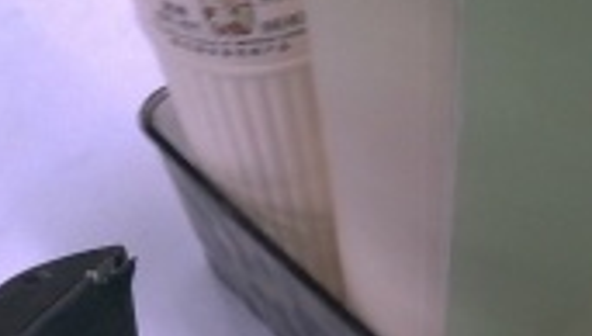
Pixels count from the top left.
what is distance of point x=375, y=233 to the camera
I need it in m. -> 0.138
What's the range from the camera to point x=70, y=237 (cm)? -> 29.0
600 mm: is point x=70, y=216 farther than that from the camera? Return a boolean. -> false
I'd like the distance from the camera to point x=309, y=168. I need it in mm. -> 188
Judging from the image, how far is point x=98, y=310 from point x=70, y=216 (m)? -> 0.225
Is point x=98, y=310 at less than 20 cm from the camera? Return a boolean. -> true
